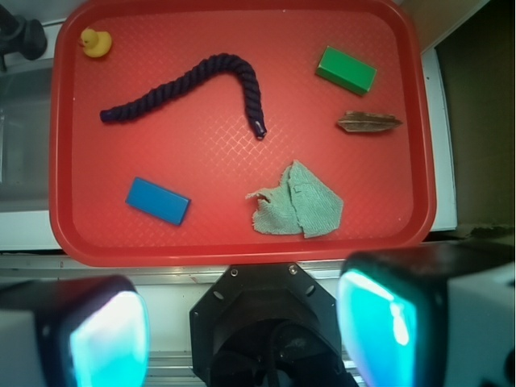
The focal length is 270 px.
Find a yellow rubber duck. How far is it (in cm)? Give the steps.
Position in the image: (97, 43)
Opposite edges: (80, 41), (111, 47)
Size in pixels = sqrt((111 - 80)^2 + (47 - 41)^2) = 32 px
True size ≈ 3.1 cm
Depth = focal length * true size / size in pixels = 270 * 3.1 / 32 = 26.2 cm
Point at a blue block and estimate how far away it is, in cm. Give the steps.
Position in the image: (159, 199)
Opposite edges: (130, 189), (184, 213)
Size in pixels = sqrt((184 - 130)^2 + (213 - 189)^2) = 59 px
True size ≈ 6.2 cm
Depth = focal length * true size / size in pixels = 270 * 6.2 / 59 = 28.4 cm
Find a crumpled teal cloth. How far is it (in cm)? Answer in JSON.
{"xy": [296, 203], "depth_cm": 27.6}
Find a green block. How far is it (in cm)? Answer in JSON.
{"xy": [347, 68], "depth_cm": 28.4}
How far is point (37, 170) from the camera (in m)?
0.28
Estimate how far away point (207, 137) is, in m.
0.29
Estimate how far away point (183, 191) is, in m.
0.28
